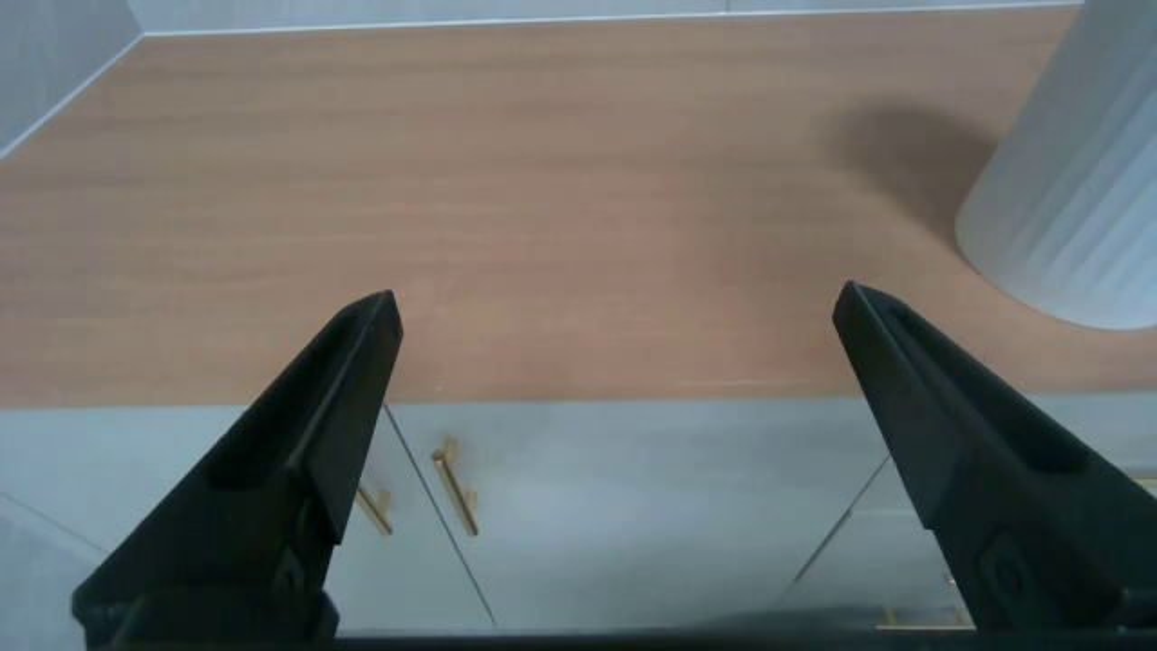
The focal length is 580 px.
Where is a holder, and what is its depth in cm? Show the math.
Pixel: (1071, 181)
Endpoints: (1056, 51), (1056, 317)
Size in the image = 317 - 51 = 266 px
True size ≈ 17.7 cm
Depth = focal length · true size / size in the image = 580 · 17.7 / 266 = 38.6 cm
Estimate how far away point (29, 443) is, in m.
0.447
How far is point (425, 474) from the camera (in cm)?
51.2
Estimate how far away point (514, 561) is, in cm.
73.7
